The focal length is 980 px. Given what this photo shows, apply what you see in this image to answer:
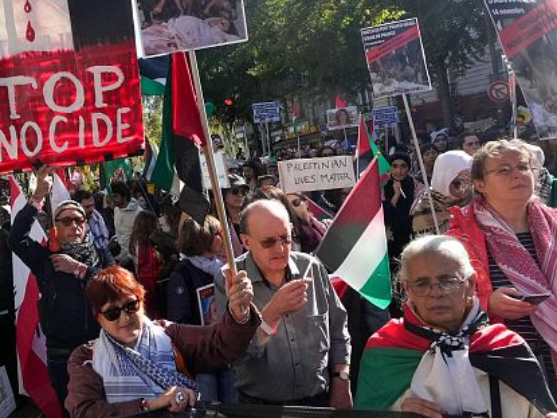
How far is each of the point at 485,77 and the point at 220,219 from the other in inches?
1855

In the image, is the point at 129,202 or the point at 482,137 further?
the point at 482,137

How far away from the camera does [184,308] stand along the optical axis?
205 inches

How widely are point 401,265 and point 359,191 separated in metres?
1.56

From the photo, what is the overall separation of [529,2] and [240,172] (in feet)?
33.7

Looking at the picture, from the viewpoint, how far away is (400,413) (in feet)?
9.90

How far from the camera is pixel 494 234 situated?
3924 millimetres

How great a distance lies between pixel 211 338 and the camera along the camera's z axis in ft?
12.0

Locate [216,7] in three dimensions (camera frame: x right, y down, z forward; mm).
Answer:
(-233, -759, 3666)

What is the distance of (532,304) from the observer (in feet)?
12.3

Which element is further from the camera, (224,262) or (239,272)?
(224,262)

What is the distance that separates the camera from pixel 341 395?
13.0 feet

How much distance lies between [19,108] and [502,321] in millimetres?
2099

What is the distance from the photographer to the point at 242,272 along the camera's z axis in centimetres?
352

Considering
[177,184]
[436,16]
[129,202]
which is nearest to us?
[177,184]

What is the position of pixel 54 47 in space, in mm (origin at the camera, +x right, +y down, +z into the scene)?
(-935, -672, 4013)

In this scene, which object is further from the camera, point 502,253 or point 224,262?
point 224,262

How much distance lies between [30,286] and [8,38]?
3.50 meters

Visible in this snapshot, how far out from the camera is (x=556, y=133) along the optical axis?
454 cm

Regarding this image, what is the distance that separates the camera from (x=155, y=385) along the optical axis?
354cm

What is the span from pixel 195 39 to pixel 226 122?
52957mm

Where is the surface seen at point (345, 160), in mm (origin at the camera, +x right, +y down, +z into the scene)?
(526, -383, 7793)

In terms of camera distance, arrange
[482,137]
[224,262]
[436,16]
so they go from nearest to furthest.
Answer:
[224,262]
[482,137]
[436,16]
